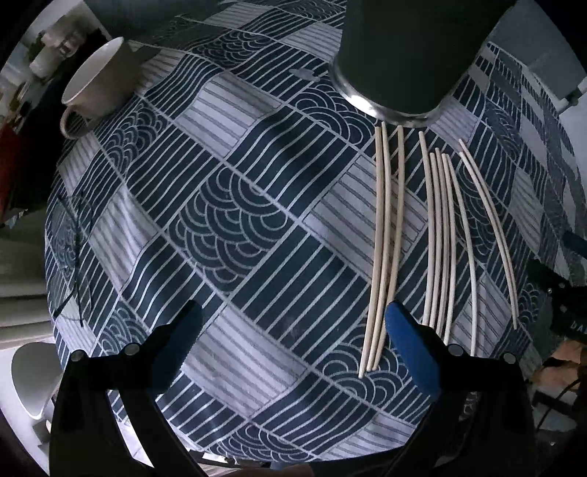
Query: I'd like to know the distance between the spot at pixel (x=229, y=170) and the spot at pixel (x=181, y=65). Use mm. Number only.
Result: 162
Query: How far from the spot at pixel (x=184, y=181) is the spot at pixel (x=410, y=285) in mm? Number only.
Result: 190
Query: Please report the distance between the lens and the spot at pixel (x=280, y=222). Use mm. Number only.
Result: 155
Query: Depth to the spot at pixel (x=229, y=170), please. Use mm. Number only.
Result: 161
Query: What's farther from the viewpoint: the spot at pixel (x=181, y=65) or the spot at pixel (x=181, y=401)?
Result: spot at pixel (x=181, y=65)
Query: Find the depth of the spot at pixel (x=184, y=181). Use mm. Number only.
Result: 160
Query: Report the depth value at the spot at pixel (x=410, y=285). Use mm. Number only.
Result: 147
